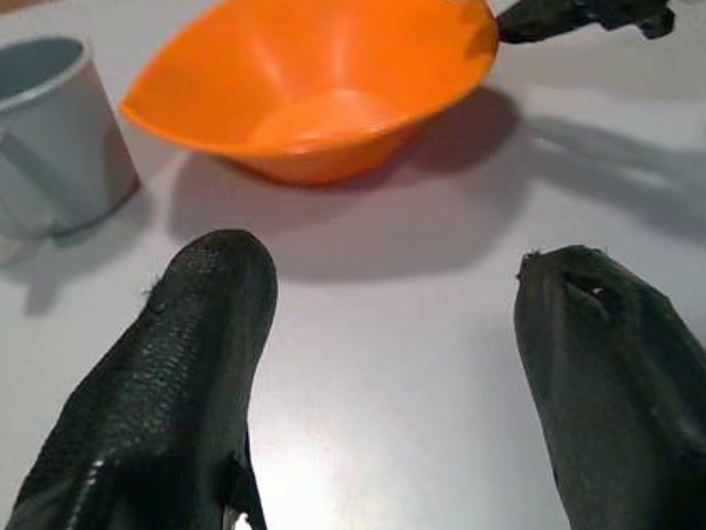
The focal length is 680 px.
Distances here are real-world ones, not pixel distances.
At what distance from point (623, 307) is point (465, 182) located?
0.263 meters

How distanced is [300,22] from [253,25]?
0.093ft

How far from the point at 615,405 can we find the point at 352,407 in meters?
0.186

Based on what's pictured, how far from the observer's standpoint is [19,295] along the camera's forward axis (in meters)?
0.320

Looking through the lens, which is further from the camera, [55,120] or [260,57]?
[260,57]

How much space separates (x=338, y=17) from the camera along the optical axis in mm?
400

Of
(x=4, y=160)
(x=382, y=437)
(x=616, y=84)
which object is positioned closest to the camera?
(x=382, y=437)

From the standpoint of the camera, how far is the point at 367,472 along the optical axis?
0.231m

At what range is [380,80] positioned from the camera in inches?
15.53

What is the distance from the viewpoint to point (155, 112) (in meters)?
0.336

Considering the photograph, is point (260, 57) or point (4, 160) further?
point (260, 57)

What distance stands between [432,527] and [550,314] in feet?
0.478

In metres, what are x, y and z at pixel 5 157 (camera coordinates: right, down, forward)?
(-0.158, -0.048, 0.301)

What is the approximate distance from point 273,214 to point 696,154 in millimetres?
207

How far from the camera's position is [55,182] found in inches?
12.77

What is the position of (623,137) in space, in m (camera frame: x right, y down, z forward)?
(0.138, -0.065, 0.344)

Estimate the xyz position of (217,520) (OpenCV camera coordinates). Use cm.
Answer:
(-1.4, 2.6, 7.0)

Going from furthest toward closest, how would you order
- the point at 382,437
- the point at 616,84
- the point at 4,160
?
the point at 616,84 → the point at 4,160 → the point at 382,437

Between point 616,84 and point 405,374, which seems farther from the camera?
point 616,84

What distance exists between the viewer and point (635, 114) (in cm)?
35.6

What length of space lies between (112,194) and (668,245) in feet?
0.884

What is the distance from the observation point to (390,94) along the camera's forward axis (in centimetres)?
39.0

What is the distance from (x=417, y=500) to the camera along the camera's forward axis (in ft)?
0.727
